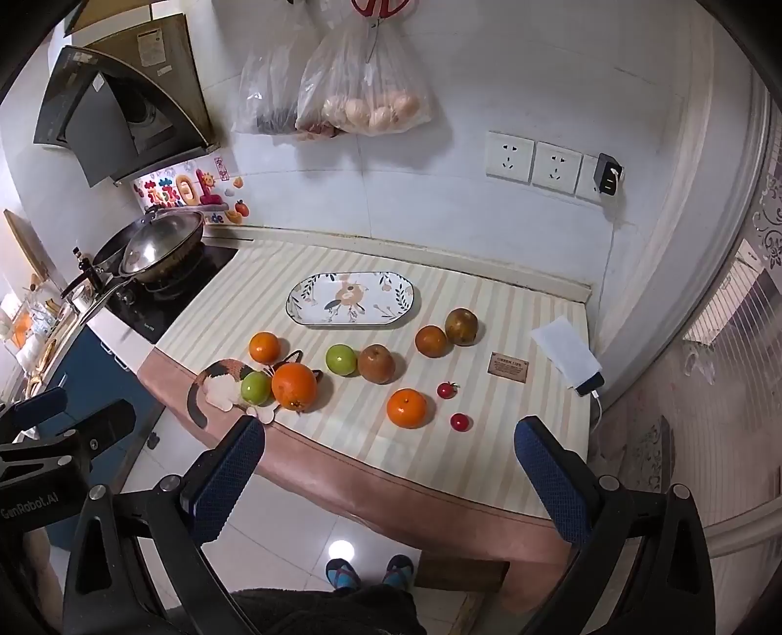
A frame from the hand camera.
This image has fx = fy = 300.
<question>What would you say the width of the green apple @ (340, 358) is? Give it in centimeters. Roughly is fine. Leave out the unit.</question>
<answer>6</answer>
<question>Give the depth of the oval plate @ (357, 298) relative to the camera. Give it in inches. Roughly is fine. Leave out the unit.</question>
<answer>26</answer>
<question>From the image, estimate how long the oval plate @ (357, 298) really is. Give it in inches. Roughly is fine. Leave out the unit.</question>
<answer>11</answer>
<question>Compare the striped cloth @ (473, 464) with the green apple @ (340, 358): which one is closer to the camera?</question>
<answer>striped cloth</answer>
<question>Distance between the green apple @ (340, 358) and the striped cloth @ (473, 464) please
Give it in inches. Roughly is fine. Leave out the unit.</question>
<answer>11</answer>
